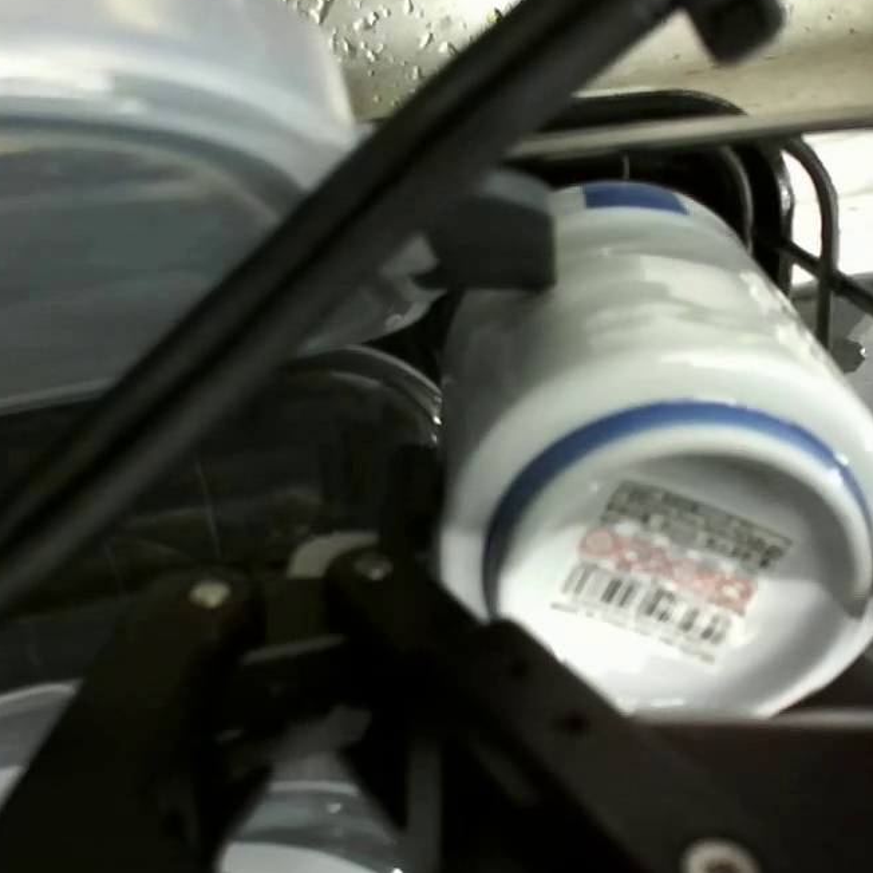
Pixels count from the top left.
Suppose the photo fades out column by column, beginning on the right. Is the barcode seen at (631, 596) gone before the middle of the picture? yes
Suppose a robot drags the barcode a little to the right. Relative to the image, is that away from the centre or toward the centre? away from the centre
